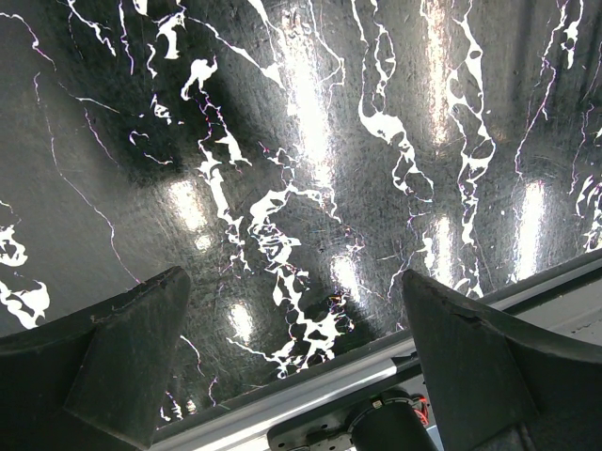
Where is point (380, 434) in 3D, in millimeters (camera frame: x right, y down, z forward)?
(64, 167, 296)

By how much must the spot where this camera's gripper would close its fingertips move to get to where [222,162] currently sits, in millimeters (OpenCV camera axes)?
(-40, -54, 43)

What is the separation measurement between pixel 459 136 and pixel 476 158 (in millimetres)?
23

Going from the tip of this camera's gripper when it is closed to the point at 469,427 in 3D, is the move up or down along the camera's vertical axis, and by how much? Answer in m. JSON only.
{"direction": "down", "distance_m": 0.030}

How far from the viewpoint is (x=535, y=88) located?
0.746ft

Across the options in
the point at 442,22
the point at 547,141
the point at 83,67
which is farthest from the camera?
the point at 547,141

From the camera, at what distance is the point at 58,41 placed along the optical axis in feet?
0.488

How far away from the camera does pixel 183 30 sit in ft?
0.524

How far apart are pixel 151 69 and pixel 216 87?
29 millimetres

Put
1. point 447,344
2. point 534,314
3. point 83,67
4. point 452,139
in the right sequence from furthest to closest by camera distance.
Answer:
point 534,314
point 452,139
point 83,67
point 447,344

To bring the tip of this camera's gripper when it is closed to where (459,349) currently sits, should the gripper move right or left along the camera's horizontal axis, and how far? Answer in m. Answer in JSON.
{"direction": "right", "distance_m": 0.044}

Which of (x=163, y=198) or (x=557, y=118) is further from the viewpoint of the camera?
(x=557, y=118)

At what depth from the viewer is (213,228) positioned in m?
0.209

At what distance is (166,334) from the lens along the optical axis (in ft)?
0.400

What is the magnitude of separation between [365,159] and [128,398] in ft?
0.559

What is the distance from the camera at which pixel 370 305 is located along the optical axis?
0.914 ft

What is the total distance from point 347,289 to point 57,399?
21.1 cm

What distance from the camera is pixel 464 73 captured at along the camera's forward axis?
0.208 metres

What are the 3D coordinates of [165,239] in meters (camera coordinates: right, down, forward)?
(-0.076, 0.006, 0.204)

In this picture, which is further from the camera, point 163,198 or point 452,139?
point 452,139

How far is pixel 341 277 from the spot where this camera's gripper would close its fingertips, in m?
0.112

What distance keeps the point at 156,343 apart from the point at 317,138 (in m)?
0.134

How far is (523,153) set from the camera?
0.250 meters

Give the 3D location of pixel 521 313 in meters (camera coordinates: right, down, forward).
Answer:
(0.206, 0.080, 0.342)

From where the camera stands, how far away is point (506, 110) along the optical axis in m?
0.229

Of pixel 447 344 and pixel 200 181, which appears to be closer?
pixel 447 344

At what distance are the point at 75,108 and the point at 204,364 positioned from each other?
180mm
